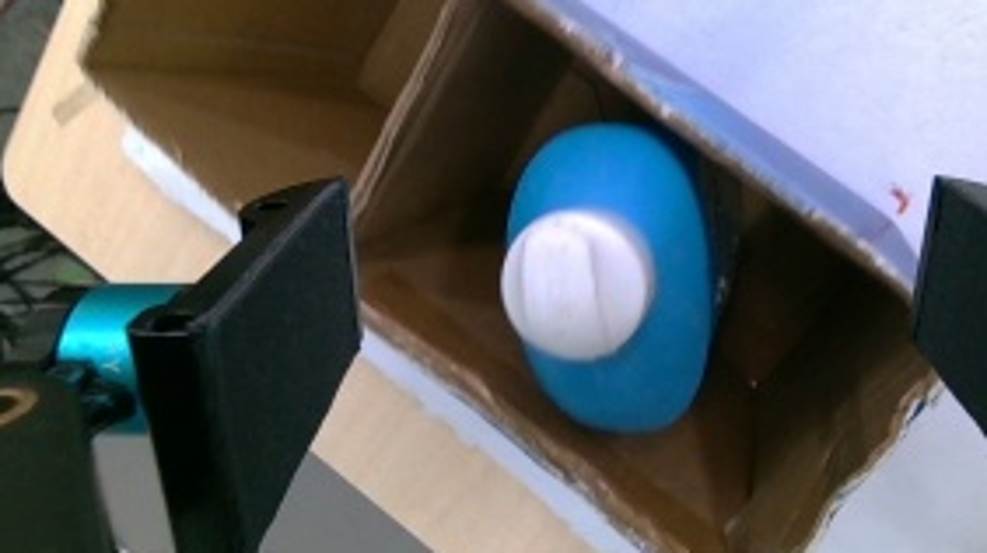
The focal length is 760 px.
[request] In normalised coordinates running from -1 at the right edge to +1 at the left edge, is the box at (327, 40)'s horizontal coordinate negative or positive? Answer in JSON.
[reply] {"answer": "positive"}
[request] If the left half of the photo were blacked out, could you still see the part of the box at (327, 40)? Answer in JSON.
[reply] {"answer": "no"}
